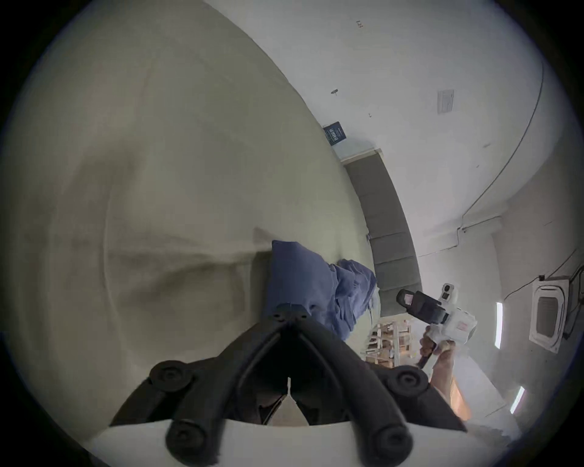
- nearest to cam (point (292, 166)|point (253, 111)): Point (253, 111).
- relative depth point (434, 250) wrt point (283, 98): 3.630 m.
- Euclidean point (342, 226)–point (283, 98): 0.438 m.
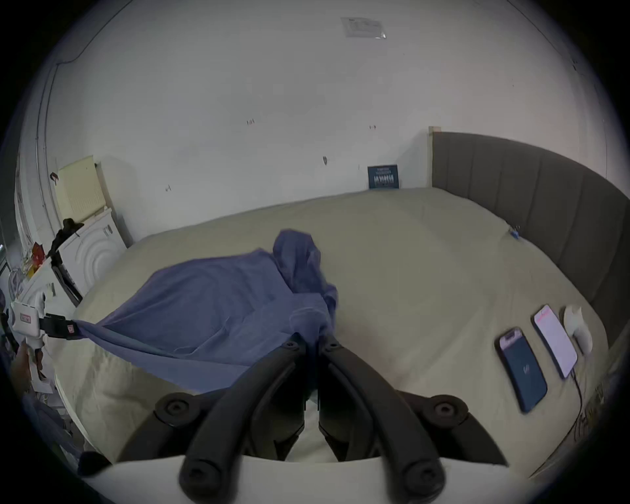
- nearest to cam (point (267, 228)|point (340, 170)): Point (267, 228).
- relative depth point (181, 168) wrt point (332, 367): 0.766 m.
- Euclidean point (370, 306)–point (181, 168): 1.174 m.
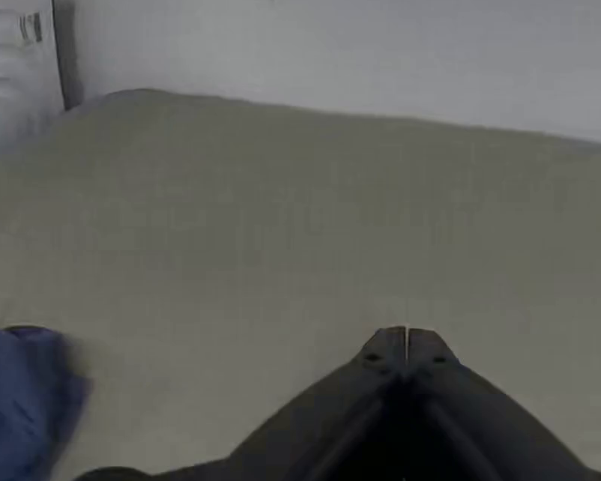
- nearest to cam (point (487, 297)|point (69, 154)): Point (487, 297).
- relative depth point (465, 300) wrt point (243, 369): 0.059 m.
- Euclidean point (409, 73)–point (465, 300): 0.662 m.
